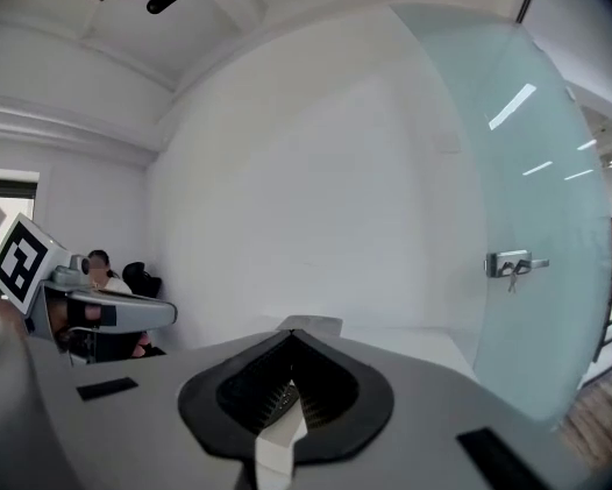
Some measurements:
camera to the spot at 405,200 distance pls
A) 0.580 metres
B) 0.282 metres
A
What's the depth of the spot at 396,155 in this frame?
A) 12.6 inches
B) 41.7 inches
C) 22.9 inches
C
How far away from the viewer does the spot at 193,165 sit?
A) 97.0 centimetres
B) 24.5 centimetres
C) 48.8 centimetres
A
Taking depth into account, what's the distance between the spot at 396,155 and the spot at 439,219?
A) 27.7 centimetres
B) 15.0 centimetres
A
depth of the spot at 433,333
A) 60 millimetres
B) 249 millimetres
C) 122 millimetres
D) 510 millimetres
D
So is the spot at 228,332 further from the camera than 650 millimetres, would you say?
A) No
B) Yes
B
